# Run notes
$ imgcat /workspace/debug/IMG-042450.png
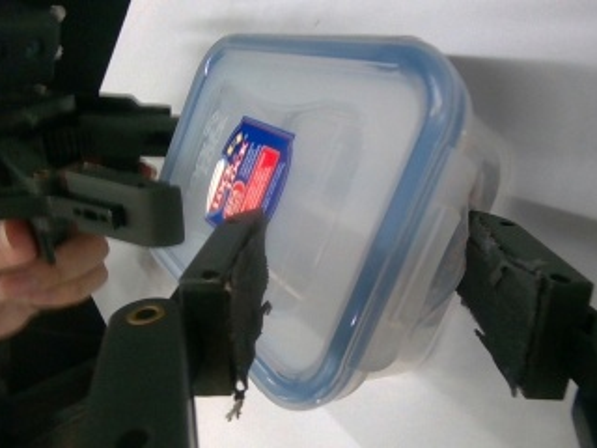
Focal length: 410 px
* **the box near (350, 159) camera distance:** 97 mm.
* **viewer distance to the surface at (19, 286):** 200 mm.
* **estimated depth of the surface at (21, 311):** 224 mm.
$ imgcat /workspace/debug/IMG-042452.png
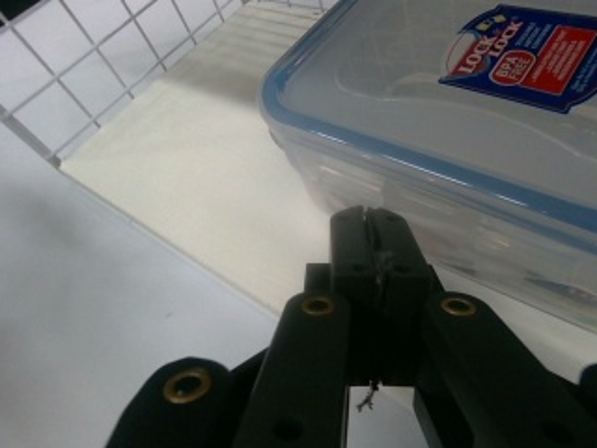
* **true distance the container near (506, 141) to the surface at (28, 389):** 181 mm.
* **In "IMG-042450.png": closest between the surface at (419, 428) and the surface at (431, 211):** The surface at (431, 211).
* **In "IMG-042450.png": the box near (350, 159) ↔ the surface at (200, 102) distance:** 89 mm.
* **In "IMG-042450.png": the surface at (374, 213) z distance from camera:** 90 mm.
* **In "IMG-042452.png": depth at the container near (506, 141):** 84 mm.
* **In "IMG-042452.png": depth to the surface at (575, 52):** 92 mm.
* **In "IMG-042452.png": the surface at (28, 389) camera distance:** 157 mm.
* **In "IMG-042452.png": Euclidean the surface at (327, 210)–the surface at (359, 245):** 64 mm.
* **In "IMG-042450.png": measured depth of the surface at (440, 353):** 122 mm.
